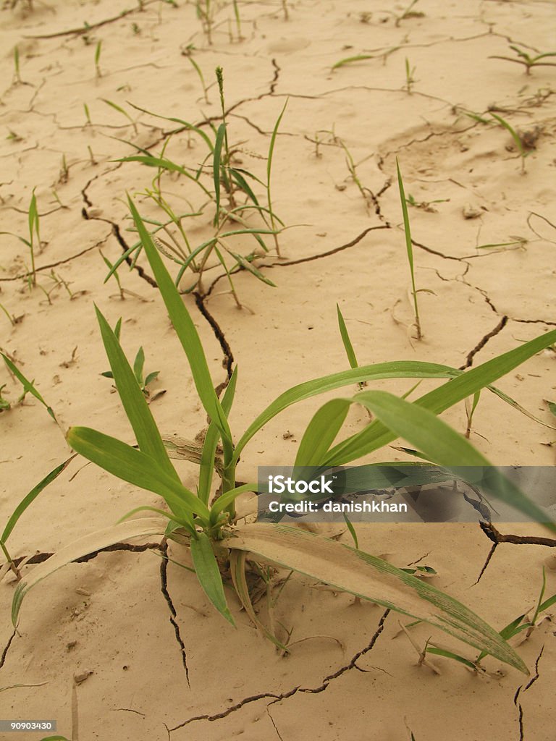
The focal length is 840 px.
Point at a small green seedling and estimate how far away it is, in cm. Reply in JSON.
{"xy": [409, 252], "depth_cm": 58.5}
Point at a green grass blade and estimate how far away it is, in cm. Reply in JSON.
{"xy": [371, 583], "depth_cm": 44.1}
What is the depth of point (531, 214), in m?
0.777
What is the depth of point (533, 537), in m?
0.528
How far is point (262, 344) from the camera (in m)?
0.676
